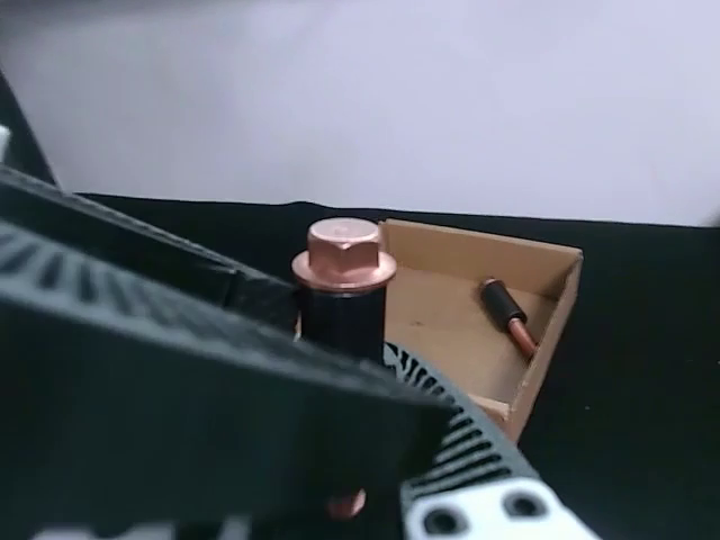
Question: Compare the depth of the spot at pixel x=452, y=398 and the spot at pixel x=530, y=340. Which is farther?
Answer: The spot at pixel x=530, y=340

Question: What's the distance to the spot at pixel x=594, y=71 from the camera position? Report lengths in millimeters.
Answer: 393 mm

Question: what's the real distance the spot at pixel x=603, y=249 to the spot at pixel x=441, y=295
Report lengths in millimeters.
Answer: 145 mm

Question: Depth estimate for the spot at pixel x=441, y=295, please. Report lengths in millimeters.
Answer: 400 mm

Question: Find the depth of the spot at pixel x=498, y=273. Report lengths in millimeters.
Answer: 388 mm

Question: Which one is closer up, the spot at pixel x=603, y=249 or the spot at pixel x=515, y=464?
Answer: The spot at pixel x=515, y=464

